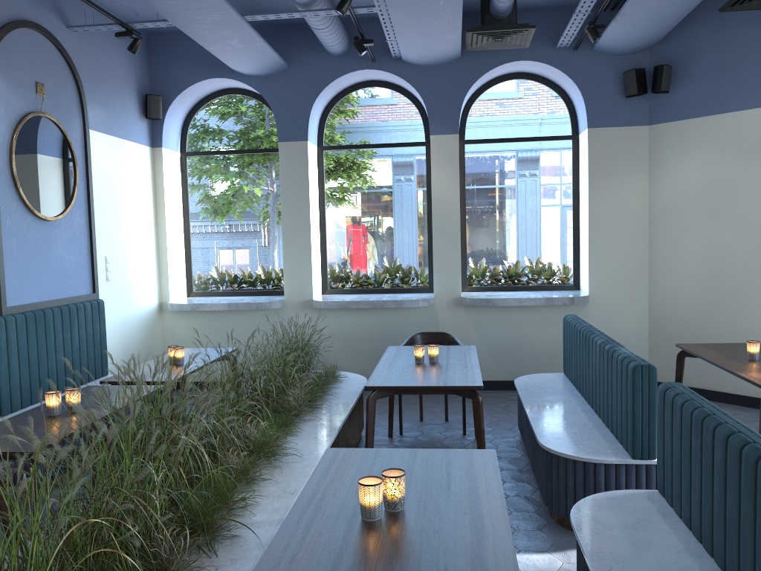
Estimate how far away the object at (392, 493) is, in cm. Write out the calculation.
Edges: (392, 468), (394, 512)
Actual size ≈ 14.3 cm
Apparent size = sqrt((394 - 392)^2 + (512 - 468)^2) = 44 px
Focal length ≈ 660 px
Depth = focal length * actual size / apparent size = 660 * 14.3 / 44 = 214.5 cm
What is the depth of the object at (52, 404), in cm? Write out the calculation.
Edges: (52, 390), (53, 415)
Actual size ≈ 13.2 cm
Apparent size = sqrt((53 - 52)^2 + (415 - 390)^2) = 25 px
Depth = focal length * actual size / apparent size = 660 * 13.2 / 25 = 348.5 cm
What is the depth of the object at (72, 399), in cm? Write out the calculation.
Edges: (73, 387), (73, 412)
Actual size ≈ 13.4 cm
Apparent size = 412 - 387 = 25 px
Depth = focal length * actual size / apparent size = 660 * 13.4 / 25 = 353.8 cm
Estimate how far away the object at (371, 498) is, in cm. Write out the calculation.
Edges: (370, 476), (370, 521)
Actual size ≈ 14.2 cm
Apparent size = 521 - 476 = 45 px
Depth = focal length * actual size / apparent size = 660 * 14.2 / 45 = 208.3 cm
